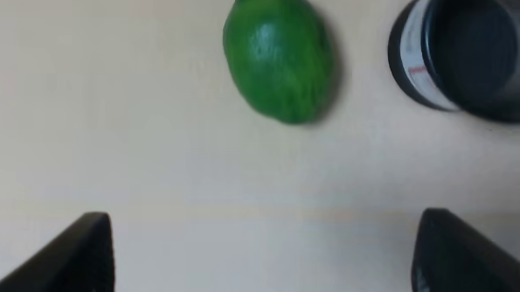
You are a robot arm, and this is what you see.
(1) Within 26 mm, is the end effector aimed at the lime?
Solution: Yes.
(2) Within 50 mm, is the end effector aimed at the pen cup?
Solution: No.
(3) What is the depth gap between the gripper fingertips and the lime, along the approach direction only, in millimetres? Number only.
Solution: 161
